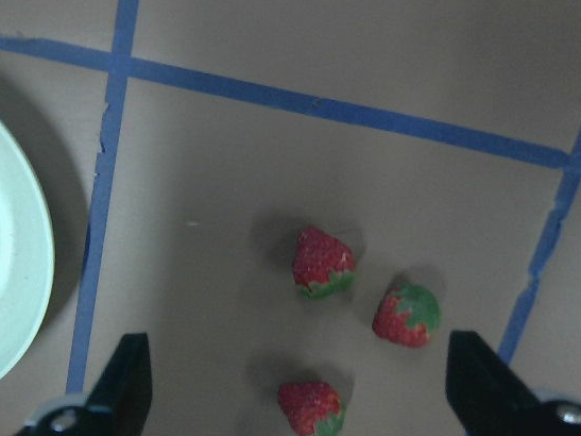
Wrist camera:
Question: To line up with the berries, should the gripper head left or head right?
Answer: right

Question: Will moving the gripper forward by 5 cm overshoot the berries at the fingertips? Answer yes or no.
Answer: no

